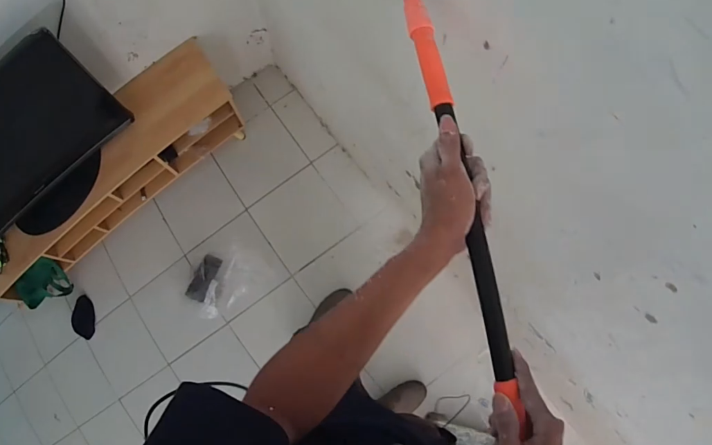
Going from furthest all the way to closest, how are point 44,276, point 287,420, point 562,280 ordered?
point 44,276, point 562,280, point 287,420

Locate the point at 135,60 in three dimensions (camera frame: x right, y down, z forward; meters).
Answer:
(-0.734, -0.499, 1.184)

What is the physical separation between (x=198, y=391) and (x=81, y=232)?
1.281 meters

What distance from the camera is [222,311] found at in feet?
4.760

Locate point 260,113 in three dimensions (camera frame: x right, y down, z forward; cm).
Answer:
(-37.9, -41.9, 161.1)

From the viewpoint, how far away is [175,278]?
58.26 inches

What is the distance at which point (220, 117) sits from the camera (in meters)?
1.367

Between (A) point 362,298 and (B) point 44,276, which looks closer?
(A) point 362,298

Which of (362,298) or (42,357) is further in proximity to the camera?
(42,357)

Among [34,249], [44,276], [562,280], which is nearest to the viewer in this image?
[562,280]

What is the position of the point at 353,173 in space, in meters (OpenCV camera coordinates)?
(-0.011, -0.181, 1.566)

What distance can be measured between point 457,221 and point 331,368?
18.5 centimetres

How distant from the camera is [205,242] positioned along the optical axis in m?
1.528

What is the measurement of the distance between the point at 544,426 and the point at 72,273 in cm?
181.1

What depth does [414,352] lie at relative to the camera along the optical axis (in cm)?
145.2

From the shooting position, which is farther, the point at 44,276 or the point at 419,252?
the point at 44,276

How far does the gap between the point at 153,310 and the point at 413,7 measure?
1.448 m

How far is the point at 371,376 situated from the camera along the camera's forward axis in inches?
57.48

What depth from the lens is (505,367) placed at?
392 millimetres

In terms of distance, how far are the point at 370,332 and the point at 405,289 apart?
5.4 cm

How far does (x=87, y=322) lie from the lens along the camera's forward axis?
4.784 ft

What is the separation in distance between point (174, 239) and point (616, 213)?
4.845ft

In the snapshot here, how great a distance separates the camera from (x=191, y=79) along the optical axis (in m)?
1.191
